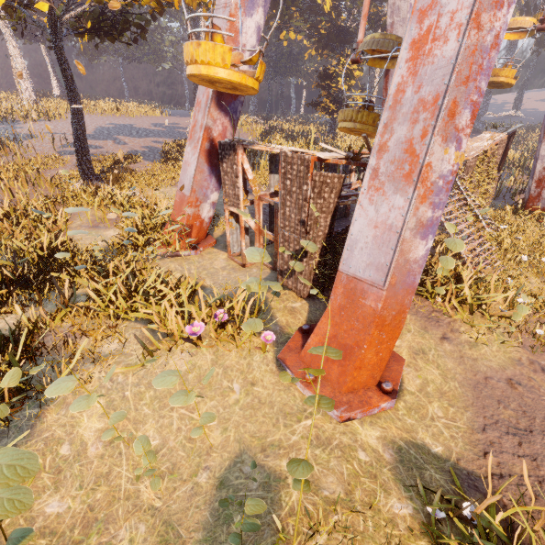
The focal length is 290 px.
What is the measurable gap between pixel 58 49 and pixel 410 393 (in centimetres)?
1963

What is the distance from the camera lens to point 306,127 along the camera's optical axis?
148 ft

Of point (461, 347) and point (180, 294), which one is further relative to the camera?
point (180, 294)

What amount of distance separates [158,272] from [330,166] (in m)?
8.70

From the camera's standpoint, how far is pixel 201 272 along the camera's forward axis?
10173mm

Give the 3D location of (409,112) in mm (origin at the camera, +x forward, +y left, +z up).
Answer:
(5035, -2351, 2741)

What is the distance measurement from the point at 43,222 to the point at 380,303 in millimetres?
13610

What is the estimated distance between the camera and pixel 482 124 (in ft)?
164

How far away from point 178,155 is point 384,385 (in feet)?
74.0

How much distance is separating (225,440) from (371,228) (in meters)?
4.71

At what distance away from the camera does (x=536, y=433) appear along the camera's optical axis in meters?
5.21

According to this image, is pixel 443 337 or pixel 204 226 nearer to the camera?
pixel 443 337

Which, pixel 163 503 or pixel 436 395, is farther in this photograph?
pixel 436 395

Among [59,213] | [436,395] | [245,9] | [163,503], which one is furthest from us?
[59,213]

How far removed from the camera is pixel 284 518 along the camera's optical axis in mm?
3948

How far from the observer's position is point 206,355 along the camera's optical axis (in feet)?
21.2

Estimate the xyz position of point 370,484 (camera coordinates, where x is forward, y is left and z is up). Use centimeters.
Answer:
(444, -148, -322)

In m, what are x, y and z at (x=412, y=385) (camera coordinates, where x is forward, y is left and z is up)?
(6.23, -2.97, -2.41)

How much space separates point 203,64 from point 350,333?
6.10 metres

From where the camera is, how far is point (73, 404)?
4347mm

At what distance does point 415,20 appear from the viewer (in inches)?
196

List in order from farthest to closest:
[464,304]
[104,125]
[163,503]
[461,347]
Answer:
[104,125] > [464,304] > [461,347] > [163,503]

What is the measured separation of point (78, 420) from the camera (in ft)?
17.5
